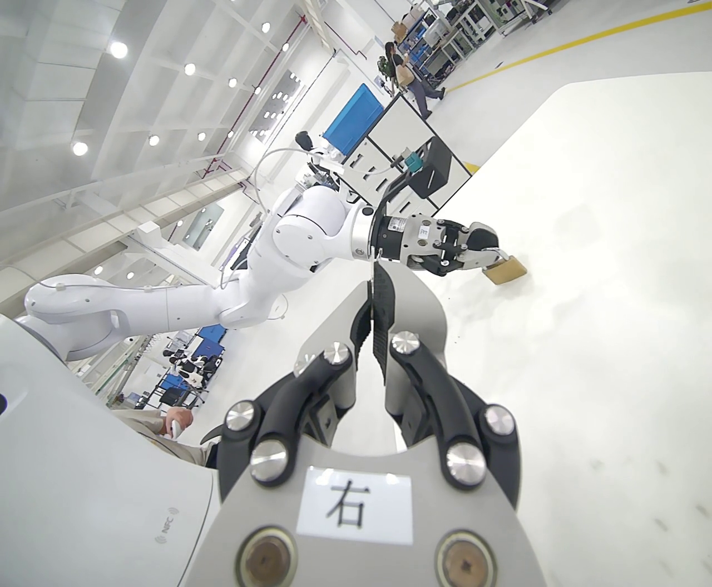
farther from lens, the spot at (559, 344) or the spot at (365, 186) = the spot at (365, 186)
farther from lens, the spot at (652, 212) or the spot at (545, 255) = the spot at (545, 255)
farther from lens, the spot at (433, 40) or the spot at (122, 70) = the spot at (433, 40)
